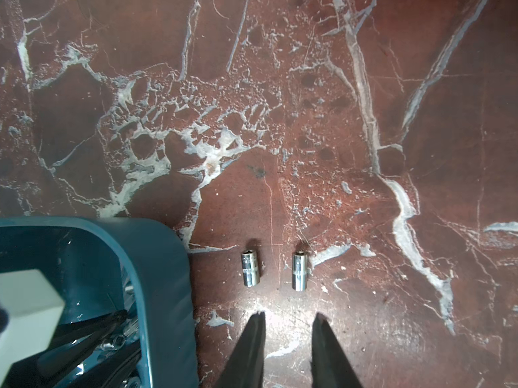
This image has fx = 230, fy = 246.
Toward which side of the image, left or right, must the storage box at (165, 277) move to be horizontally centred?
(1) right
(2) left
1
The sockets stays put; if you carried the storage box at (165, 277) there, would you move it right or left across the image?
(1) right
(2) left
1
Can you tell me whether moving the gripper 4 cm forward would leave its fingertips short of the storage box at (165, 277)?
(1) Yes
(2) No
1
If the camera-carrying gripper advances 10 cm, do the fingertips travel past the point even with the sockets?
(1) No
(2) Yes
2
